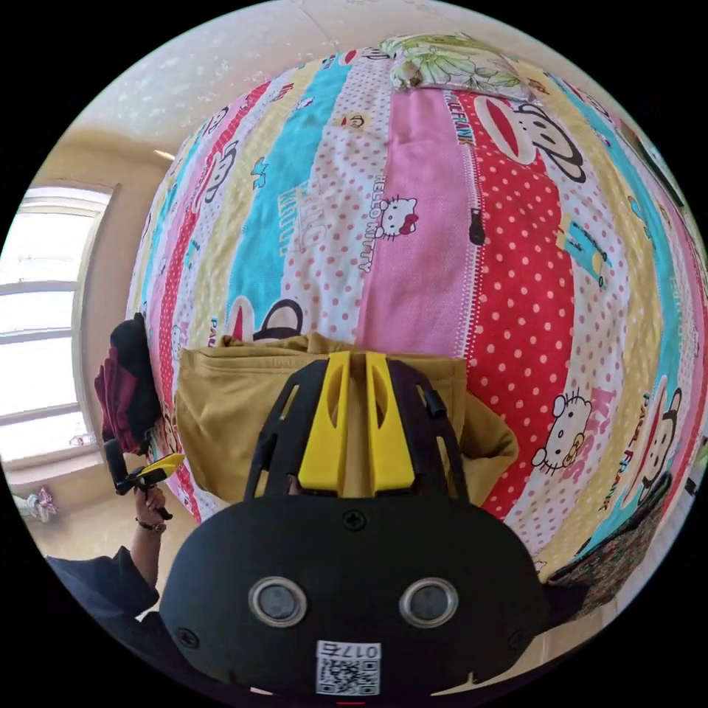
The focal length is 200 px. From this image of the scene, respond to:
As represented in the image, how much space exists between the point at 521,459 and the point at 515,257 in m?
0.214

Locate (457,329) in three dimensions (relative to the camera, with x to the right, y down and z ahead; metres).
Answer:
(0.104, -0.032, 0.187)

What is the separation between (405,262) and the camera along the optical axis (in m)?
0.200

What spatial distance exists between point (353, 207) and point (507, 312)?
218 mm

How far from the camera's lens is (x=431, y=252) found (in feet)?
0.622

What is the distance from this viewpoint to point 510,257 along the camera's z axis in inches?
6.28

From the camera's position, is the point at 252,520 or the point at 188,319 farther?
the point at 188,319

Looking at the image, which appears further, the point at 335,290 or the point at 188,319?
the point at 188,319

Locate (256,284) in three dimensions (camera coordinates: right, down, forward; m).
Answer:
(-0.142, -0.113, 0.270)

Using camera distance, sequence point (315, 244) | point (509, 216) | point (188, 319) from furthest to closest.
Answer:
point (188, 319)
point (315, 244)
point (509, 216)

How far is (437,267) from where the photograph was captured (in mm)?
189

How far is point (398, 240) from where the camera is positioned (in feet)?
0.660

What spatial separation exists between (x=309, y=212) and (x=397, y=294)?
6.85 inches

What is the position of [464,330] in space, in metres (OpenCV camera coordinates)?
(0.110, -0.031, 0.185)

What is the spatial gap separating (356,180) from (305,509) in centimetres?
33.3

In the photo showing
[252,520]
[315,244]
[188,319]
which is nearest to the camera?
[252,520]

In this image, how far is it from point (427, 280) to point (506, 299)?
0.084 meters

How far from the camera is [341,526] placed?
0.142ft

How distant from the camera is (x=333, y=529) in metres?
0.043

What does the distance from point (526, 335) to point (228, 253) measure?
0.442m

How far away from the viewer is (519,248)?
0.503ft

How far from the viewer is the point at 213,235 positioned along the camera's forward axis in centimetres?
31.0

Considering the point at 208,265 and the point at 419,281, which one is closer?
the point at 419,281
